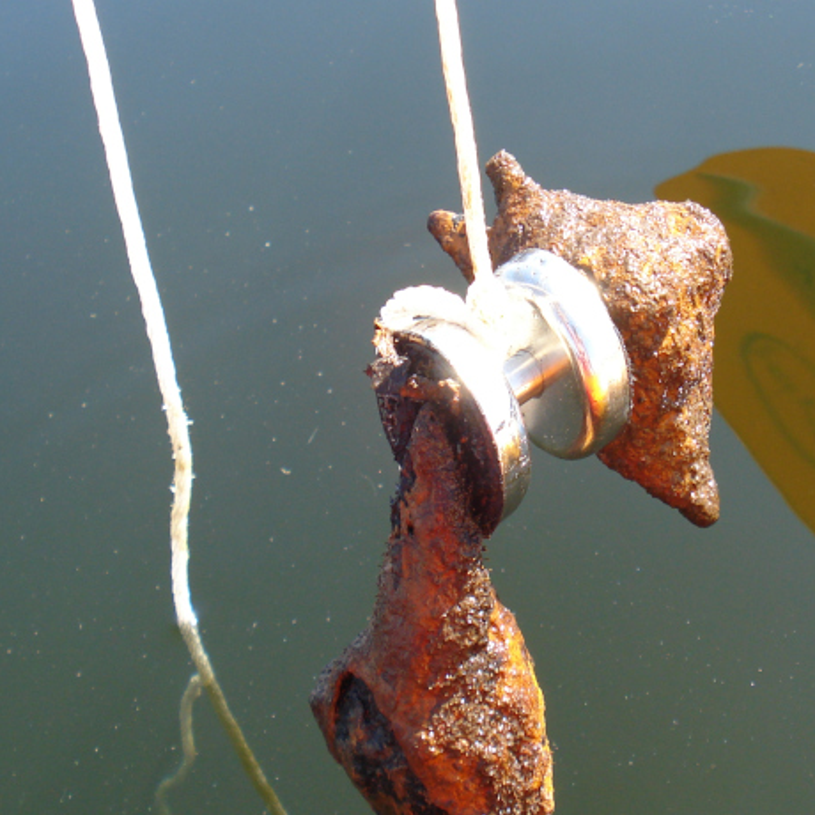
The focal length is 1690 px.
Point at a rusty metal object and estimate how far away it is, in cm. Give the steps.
Location: (644, 307)
Edges: (502, 151), (718, 516)
Apparent span = √((718 - 502)² + (516 - 151)²) = 424 px
Physical span ≈ 10.0 cm
Depth = focal length · physical span / apparent span = 1690 · 10.0 / 424 = 39.9 cm
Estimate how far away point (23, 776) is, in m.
0.485
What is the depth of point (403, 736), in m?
0.357
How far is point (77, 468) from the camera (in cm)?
55.3
